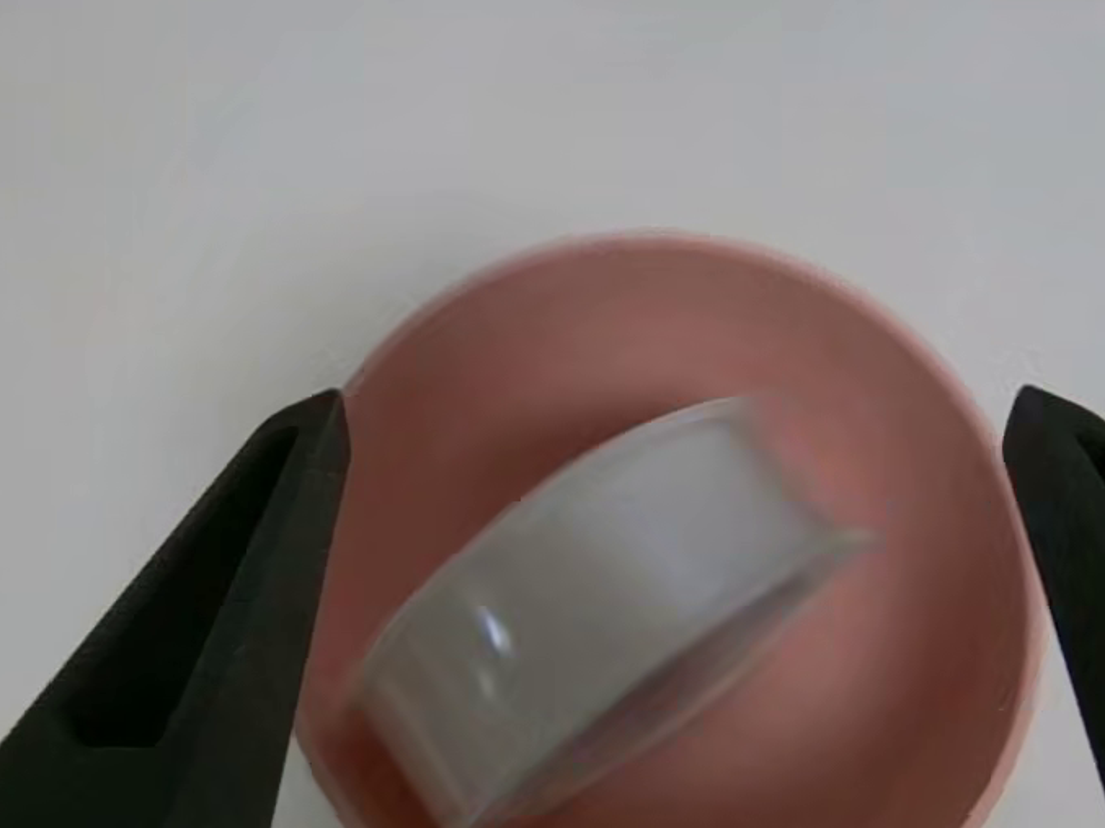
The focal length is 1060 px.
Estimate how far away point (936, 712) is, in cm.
23.5
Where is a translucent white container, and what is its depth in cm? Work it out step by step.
Pixel: (590, 609)
Opposite edges: (405, 772), (783, 463)
Size in the image = √((783 − 405)² + (772 − 463)²) = 488 px
Physical size ≈ 9.2 cm
Distance = focal length × physical size ÷ size in the image = 1060 × 9.2 ÷ 488 = 20.0 cm
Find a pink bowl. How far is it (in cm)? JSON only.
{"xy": [916, 724], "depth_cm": 23.8}
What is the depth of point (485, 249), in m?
0.32
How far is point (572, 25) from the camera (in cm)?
35.1
